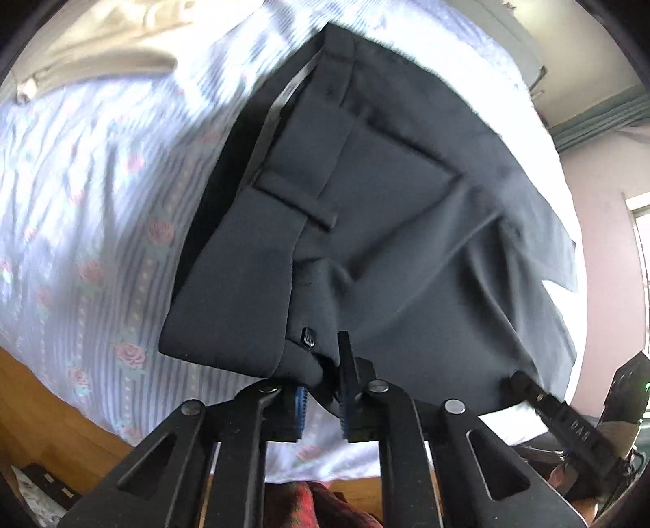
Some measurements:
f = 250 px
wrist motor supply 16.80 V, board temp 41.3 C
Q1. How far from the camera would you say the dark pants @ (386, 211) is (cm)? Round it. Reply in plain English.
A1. About 16cm from the camera.

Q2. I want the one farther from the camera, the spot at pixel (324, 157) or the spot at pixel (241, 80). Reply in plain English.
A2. The spot at pixel (241, 80), it's more distant.

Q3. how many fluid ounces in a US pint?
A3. 16 fl oz

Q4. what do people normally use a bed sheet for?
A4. Covering a mattress

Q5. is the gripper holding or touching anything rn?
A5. It looks to be at the waistband edge of the dark pants, but a firm grip isn't clear.

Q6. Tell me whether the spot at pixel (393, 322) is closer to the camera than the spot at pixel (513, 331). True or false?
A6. true

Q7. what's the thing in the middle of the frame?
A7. It's a pair of dark pants, folded up.

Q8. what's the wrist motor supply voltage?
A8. 16.80 V

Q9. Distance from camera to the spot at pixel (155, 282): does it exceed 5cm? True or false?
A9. true

